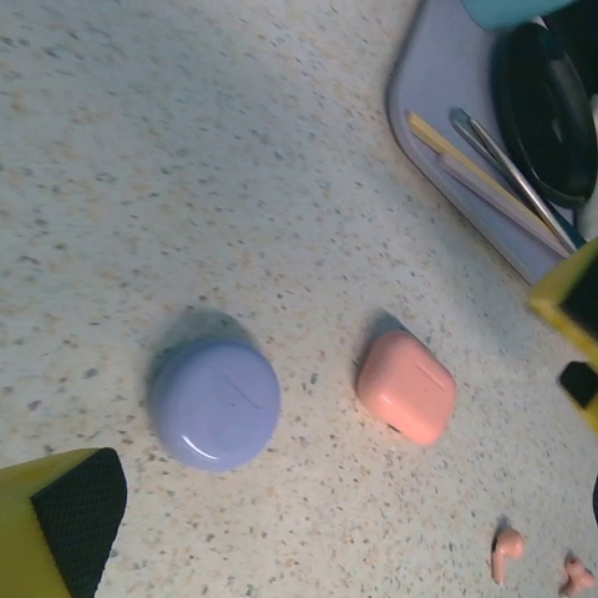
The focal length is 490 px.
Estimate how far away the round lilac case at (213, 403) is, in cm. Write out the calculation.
Physical size: about 4.9 cm
Edges: (148, 392), (280, 415)
Size in pixels = sqrt((280 - 148)^2 + (415 - 392)^2) = 134 px
Distance from the camera = focal length * physical size / size in pixels = 490 * 4.9 / 134 = 17.9 cm
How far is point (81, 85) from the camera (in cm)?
17.5
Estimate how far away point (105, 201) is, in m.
0.175
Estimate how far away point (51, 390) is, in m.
0.157
